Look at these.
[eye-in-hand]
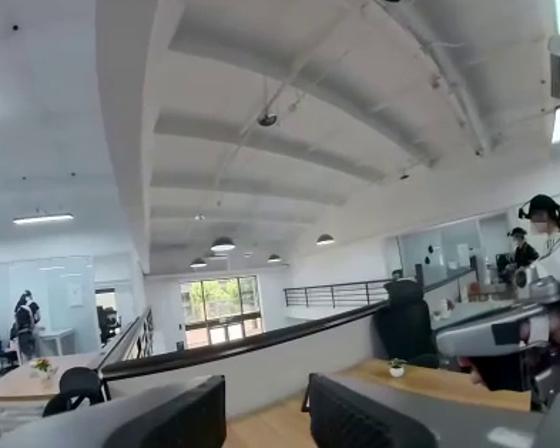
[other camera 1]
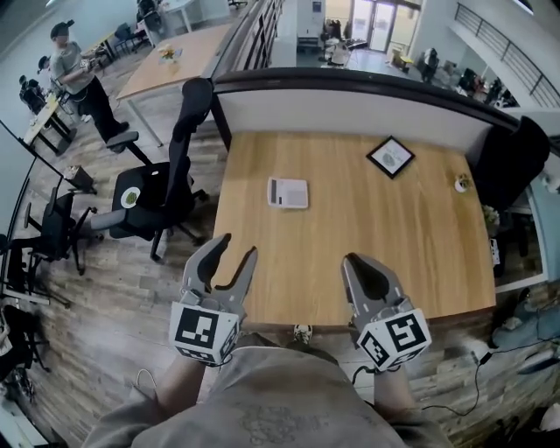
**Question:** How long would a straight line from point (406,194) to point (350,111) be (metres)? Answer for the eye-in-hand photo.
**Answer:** 3.40 m.

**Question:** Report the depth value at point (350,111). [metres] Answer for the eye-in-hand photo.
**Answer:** 3.11 m.

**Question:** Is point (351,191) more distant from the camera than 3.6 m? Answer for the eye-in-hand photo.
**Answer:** Yep.

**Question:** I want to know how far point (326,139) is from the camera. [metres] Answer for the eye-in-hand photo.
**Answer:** 4.24 m.

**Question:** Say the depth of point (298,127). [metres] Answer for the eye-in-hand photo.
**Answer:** 3.84 m.

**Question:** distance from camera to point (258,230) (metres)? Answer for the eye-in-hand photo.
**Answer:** 6.79 m.

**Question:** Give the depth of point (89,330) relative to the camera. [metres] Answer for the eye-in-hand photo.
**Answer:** 3.34 m.

